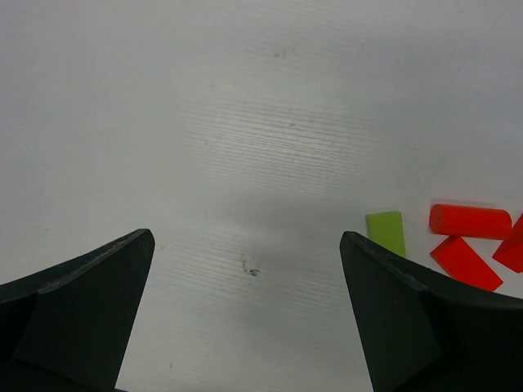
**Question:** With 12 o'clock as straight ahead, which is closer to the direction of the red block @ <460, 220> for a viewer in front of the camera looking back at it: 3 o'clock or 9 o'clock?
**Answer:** 9 o'clock.

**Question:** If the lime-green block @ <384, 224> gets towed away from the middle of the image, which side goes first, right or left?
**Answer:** Right.

